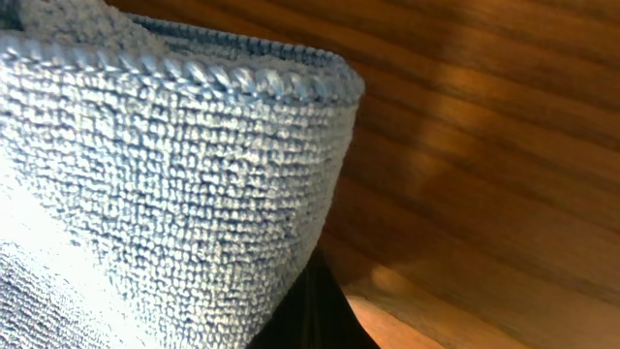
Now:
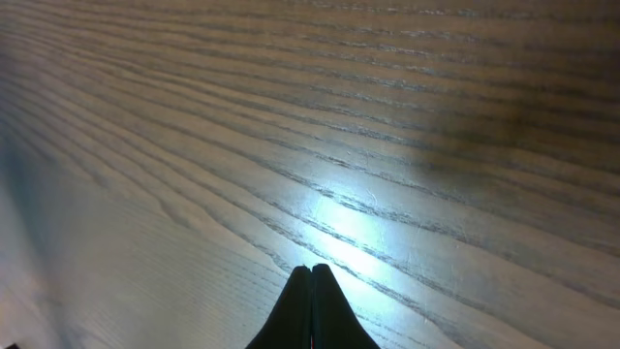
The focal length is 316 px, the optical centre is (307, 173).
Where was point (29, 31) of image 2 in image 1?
out of view
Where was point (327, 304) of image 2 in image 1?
on the gripper
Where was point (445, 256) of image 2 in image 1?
out of view
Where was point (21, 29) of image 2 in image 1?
out of view
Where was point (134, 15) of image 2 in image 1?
out of view
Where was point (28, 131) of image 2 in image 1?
out of view
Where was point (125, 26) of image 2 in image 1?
out of view
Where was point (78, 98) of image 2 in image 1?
out of view
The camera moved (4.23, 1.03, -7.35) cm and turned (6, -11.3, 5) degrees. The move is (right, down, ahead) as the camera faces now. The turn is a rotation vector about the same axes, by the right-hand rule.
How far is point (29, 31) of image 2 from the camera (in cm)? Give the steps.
Match in image 1: out of view, so can't triangulate
Depth by eye: about 23.2 cm
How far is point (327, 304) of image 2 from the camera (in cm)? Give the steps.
Match in image 1: it moves with the camera, so can't triangulate
Depth by eye: about 6.8 cm
